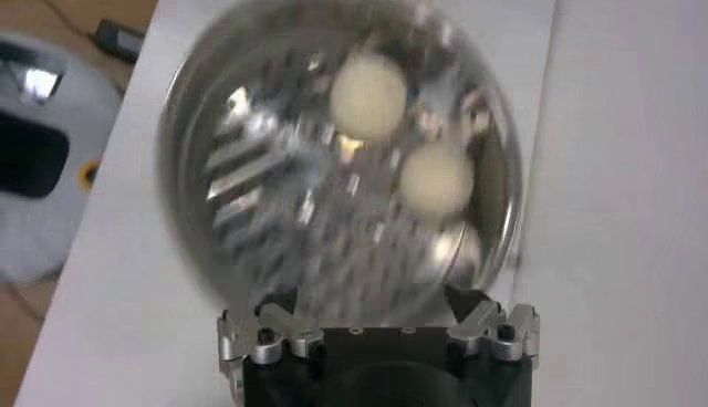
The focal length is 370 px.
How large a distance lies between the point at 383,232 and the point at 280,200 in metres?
0.104

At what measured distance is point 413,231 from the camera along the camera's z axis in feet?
1.204

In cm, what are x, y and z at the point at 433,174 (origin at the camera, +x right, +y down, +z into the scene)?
(7.1, -3.3, 33.9)

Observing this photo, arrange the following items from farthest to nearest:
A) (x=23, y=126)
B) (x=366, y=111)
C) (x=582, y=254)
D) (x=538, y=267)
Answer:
1. (x=23, y=126)
2. (x=538, y=267)
3. (x=582, y=254)
4. (x=366, y=111)

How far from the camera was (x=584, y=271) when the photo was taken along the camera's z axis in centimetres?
47.9

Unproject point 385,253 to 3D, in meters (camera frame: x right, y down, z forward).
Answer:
(0.028, 0.043, 0.358)

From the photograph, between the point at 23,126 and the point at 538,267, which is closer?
the point at 538,267

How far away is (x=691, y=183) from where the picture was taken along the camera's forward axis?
45.5cm

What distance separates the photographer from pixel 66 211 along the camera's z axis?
2.750ft

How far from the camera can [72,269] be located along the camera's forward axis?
1.336ft

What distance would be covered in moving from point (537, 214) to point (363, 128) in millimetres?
379

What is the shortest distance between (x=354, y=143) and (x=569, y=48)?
0.489m

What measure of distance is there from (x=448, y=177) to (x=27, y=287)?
119.6 centimetres

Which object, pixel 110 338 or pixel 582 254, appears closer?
pixel 110 338

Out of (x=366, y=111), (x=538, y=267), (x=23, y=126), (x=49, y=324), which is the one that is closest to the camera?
(x=366, y=111)

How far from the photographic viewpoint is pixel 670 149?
45.7 centimetres

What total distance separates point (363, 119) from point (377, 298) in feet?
0.552

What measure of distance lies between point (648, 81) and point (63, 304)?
773mm

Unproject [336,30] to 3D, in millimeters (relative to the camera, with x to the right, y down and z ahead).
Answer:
(-19, -174, 351)

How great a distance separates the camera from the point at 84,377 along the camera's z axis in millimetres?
400

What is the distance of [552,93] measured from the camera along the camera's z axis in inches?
24.26

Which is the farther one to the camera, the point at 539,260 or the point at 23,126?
the point at 23,126

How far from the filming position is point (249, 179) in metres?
0.326
